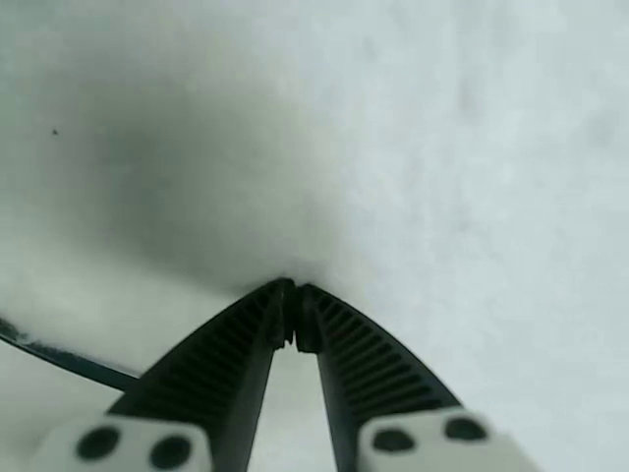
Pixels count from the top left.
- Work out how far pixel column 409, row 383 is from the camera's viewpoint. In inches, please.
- Roughly 3.6in from the viewpoint.
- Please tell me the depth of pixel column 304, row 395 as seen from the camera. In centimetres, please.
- I'd estimate 16.9cm.
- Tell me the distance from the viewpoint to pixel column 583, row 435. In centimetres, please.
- Looks like 18.8cm.
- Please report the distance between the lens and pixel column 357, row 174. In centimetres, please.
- Pixel column 357, row 174 sits about 13.1cm away.
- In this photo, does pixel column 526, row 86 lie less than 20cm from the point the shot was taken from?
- yes
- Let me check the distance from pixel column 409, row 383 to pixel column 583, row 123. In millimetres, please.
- I get 88mm.
